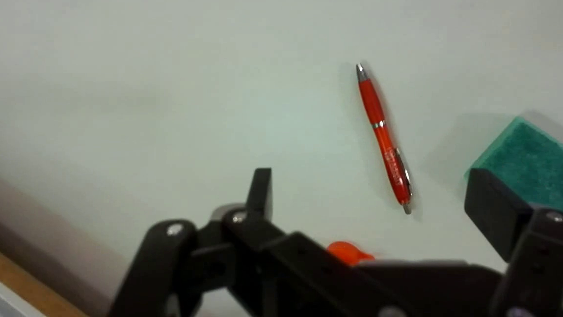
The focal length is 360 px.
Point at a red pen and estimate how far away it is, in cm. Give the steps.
Location: (385, 140)
Edges: (360, 63), (410, 211)
Apparent size = √((410 − 360)² + (211 − 63)²) = 156 px
Physical size ≈ 14.0 cm
Distance = focal length × physical size ÷ apparent size = 360 × 14.0 ÷ 156 = 32.3 cm
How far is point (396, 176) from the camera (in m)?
0.31
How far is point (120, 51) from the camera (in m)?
0.41
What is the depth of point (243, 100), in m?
0.36
